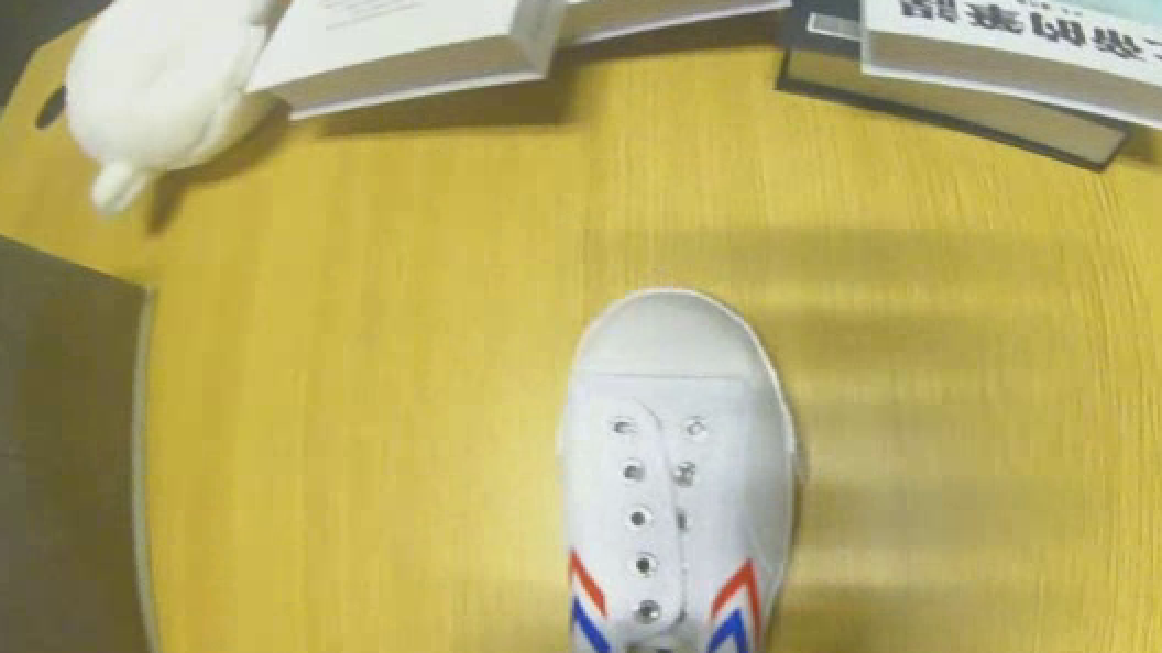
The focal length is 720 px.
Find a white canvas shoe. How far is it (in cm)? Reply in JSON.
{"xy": [674, 563], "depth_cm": 23.2}
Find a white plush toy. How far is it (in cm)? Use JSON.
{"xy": [161, 80], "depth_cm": 29.6}
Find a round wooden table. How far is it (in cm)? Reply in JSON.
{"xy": [1053, 432], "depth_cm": 25.6}
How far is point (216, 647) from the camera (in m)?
0.32
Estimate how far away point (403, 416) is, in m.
0.32
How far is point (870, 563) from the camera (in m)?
0.26
